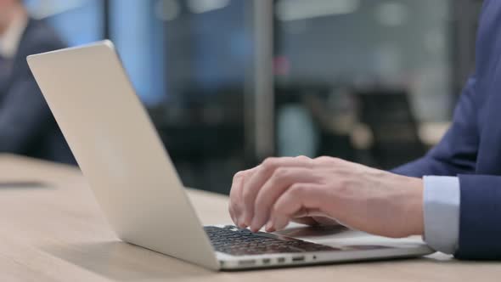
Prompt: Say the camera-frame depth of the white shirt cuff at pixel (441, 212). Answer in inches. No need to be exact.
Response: 41

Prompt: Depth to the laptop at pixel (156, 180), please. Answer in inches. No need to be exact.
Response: 39

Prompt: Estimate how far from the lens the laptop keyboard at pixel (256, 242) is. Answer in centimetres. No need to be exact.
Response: 107

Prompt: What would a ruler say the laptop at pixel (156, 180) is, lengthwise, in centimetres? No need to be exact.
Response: 38

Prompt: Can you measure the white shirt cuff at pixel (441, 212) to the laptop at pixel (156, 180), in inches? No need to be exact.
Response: 10

